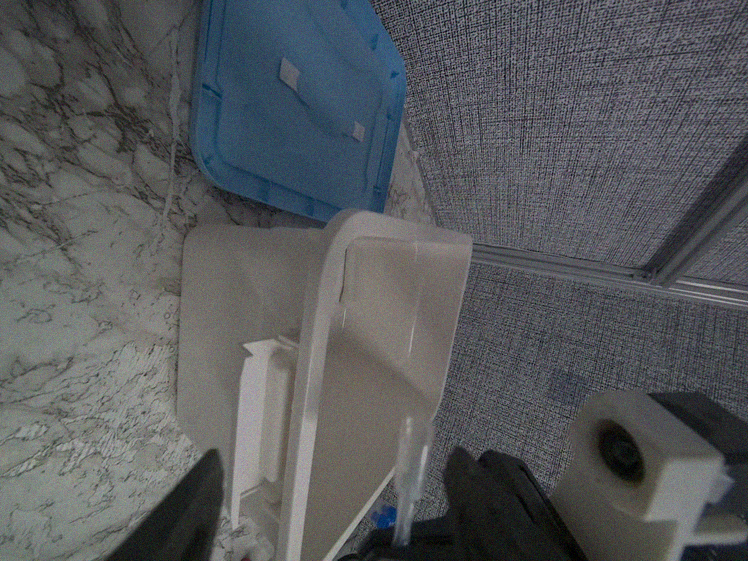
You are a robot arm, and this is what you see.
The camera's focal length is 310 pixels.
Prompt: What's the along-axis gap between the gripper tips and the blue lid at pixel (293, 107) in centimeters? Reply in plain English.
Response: I'd say 31.4 centimeters.

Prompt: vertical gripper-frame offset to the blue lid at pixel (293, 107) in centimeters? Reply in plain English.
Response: It's 10.0 centimeters up.

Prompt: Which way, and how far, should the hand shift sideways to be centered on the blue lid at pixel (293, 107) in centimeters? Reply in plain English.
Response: Around 3.7 centimeters to the left.

